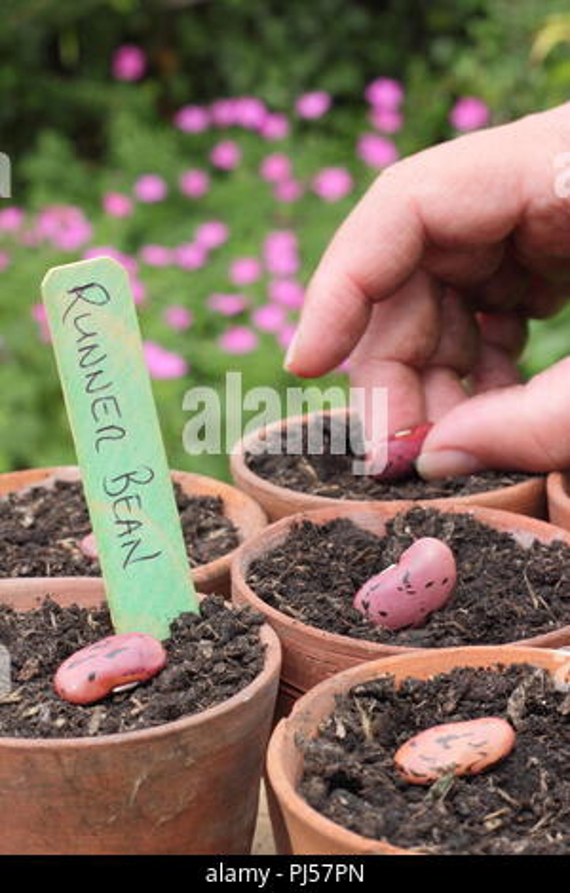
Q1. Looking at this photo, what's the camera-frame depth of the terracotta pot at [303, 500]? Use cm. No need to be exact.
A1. 49

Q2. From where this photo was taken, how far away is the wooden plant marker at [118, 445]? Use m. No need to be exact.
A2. 0.42

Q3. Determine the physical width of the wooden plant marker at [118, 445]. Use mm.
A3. 17

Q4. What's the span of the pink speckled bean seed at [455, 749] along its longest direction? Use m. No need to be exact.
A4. 0.02

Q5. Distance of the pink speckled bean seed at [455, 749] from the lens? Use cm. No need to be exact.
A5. 39

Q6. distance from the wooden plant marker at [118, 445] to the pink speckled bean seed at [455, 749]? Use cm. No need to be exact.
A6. 9

